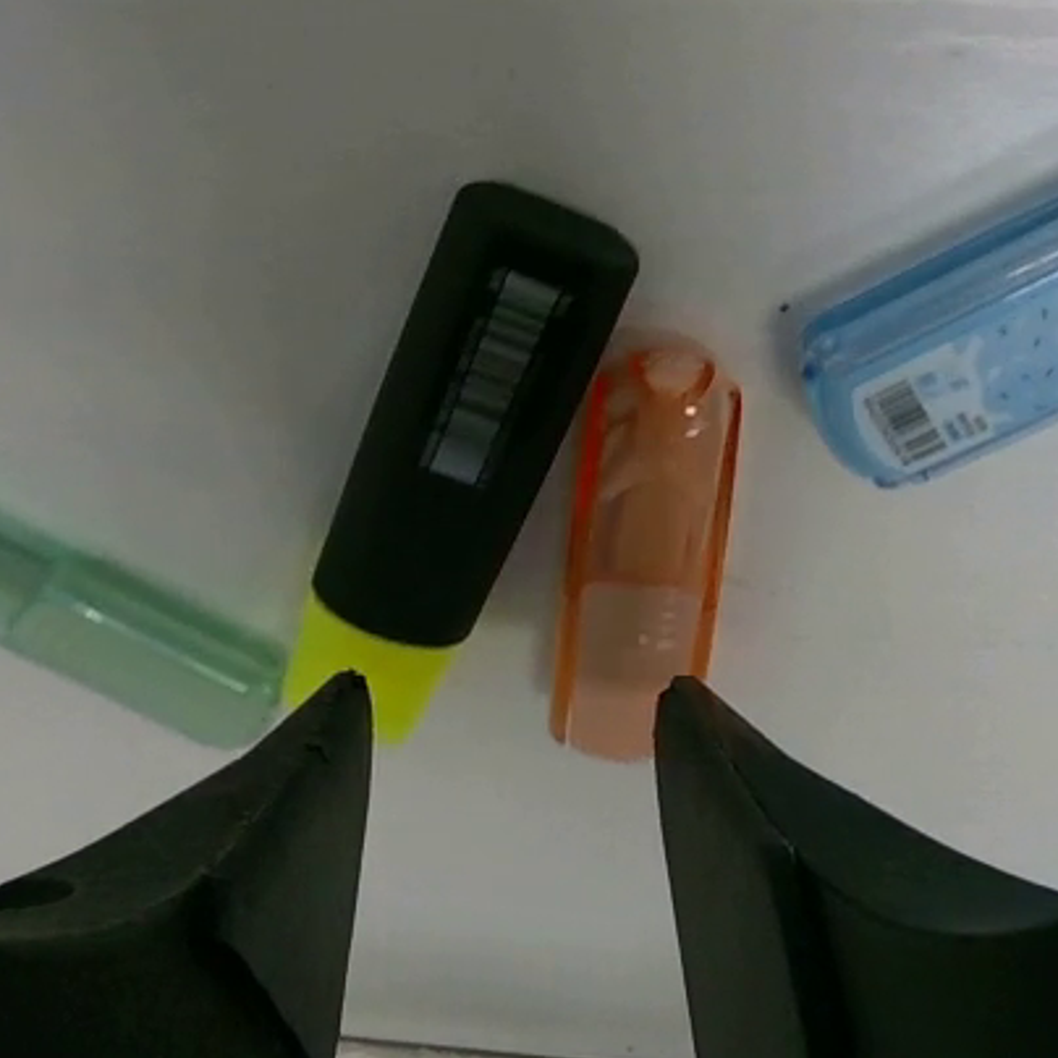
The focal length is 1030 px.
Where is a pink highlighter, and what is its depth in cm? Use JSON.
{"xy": [661, 412], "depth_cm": 14.0}
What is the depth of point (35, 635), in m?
0.182
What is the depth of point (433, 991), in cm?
30.6
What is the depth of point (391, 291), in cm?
13.9
